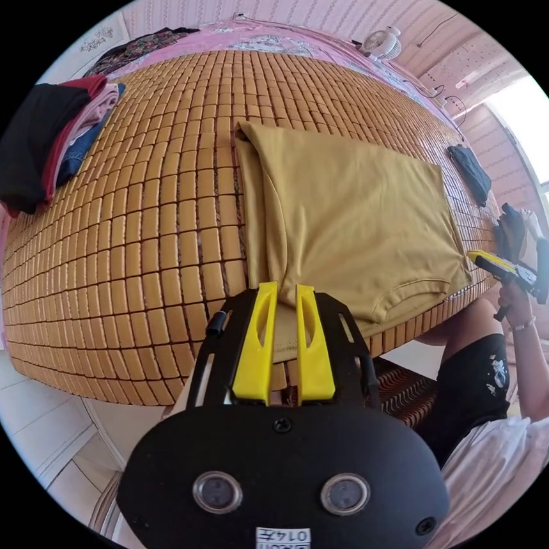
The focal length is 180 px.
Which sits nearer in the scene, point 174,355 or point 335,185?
point 174,355

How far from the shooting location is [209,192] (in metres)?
0.188

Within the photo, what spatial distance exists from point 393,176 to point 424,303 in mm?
226

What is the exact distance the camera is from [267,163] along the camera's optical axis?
200 mm

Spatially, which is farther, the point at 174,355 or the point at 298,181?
the point at 298,181

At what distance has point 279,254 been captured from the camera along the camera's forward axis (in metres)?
0.187

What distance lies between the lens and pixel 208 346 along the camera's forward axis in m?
0.077

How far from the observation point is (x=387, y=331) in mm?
207

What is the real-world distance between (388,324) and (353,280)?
0.083m

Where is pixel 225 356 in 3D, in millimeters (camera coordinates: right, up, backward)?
(-21, -35, -72)

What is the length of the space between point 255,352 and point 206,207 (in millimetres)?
169

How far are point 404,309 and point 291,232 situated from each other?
0.631 ft

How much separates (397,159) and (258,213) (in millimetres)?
312

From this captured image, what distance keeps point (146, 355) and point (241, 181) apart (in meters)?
0.222

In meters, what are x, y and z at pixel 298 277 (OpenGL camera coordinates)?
(0.026, -0.003, -0.191)

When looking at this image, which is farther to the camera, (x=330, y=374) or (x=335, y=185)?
(x=335, y=185)

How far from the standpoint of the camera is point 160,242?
17.6 centimetres

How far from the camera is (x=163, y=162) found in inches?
7.25

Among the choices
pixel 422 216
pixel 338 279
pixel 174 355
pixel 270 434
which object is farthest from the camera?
pixel 422 216

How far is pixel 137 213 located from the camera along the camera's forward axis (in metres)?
0.172

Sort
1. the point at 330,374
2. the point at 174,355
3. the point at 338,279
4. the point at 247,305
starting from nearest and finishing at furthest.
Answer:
the point at 330,374 → the point at 247,305 → the point at 174,355 → the point at 338,279

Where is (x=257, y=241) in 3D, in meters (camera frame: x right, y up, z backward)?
(-0.018, 0.034, -0.190)

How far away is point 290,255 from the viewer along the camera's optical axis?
0.638 ft
